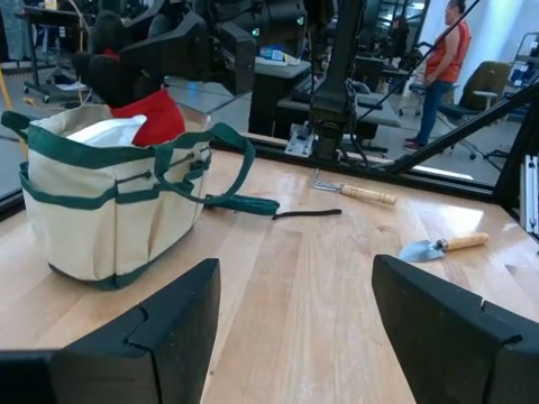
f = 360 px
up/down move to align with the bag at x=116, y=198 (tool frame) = Down by 4.2 cm.
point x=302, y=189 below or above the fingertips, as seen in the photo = Above.
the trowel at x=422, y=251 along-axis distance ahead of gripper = 34.1 cm.
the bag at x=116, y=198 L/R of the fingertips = Left.
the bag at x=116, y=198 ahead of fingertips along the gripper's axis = 19.1 cm.
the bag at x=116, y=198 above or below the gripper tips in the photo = Above.
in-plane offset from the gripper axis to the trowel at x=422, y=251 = Right by 20.7 cm, then down by 16.9 cm.
